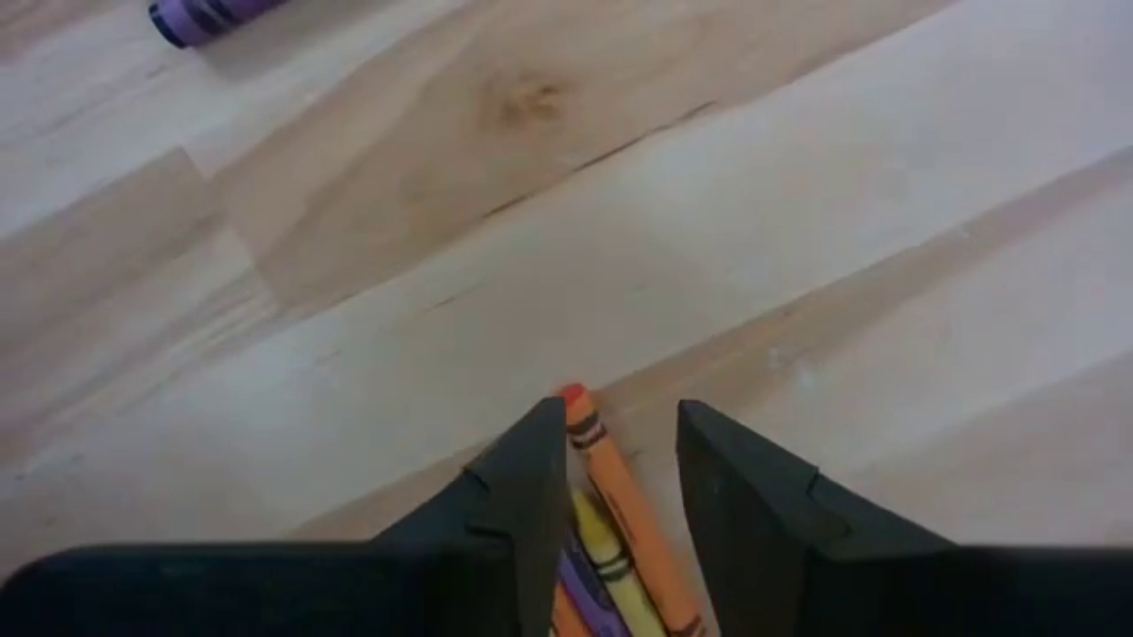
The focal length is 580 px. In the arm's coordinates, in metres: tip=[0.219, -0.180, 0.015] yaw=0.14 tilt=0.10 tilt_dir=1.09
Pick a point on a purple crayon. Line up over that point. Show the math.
Purple crayon: at (183, 27)
Where the gripper would land: (610, 380)
Offset right in the image ≈ -0.082 m
Offset up in the image ≈ 0.074 m
Image right, in the arm's axes = (cos(yaw), sin(yaw)) = (cos(0.14), sin(0.14)) = (0.990, 0.140)
Image up, in the arm's axes = (-sin(yaw), cos(yaw)) = (-0.140, 0.990)
Move = offset right × image right + offset up × image up = -0.082 × (0.990, 0.140) + 0.074 × (-0.140, 0.990) = (-0.092, 0.062) m
Goal = tip + move = (0.219, -0.180) + (-0.092, 0.062) = (0.127, -0.118) m
Length of the move = √((-0.092)² + 0.062²) = 0.111 m
Already lined up (within 0.02 m)? 0.111 ≥ 0.02, so no
